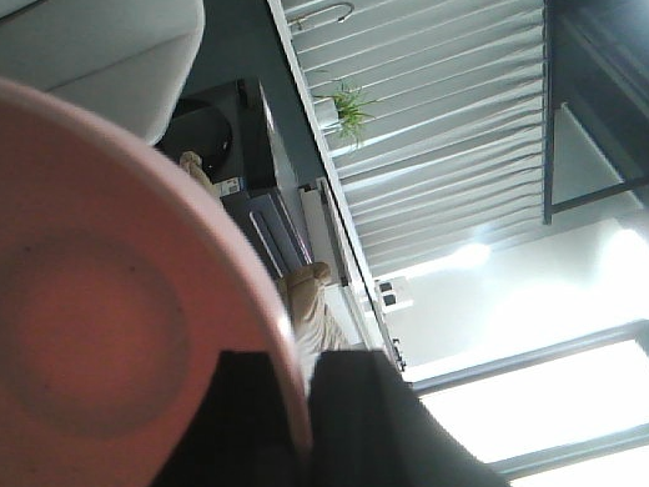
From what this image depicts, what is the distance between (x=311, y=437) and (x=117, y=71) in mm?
994

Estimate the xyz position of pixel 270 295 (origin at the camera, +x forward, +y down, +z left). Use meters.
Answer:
(0.110, 0.009, 0.010)

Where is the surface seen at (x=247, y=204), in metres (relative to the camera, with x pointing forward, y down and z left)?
(1.973, -0.127, 0.248)

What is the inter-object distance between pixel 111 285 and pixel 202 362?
0.031 m

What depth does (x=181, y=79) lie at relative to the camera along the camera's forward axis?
1.036 meters

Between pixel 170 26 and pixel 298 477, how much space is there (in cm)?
102.1

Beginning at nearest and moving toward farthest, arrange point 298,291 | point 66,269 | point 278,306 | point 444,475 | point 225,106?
point 444,475
point 278,306
point 66,269
point 298,291
point 225,106

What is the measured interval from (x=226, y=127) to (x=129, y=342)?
6.604ft

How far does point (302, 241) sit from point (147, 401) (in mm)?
2053

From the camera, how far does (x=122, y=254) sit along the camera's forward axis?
152 millimetres

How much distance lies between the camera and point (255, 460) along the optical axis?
0.283 ft

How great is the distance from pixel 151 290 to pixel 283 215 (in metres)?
1.882

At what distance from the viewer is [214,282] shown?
0.474 ft

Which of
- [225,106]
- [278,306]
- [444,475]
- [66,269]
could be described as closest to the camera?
[444,475]

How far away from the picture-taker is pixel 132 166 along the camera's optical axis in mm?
105

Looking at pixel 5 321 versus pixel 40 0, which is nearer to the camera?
pixel 5 321

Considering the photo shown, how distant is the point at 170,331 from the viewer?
0.159 meters

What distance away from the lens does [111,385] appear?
16.5cm

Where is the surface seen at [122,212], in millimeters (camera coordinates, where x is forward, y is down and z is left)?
(141, -7, 47)

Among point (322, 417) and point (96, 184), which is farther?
point (96, 184)

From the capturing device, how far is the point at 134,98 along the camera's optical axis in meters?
0.986

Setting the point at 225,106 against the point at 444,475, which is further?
the point at 225,106

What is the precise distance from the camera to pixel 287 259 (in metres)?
2.130
